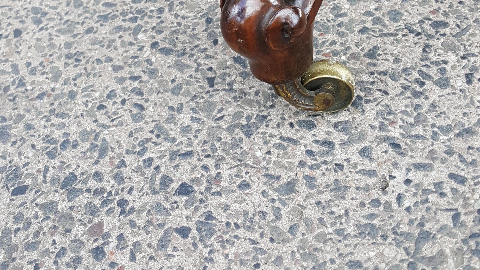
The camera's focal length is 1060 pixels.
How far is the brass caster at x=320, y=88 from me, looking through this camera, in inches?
around 29.5 in
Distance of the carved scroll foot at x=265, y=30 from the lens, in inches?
around 26.7 in
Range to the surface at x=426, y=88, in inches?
around 30.2 in
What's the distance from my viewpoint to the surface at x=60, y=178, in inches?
around 29.7 in
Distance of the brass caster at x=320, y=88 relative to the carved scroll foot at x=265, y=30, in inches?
around 3.6 in
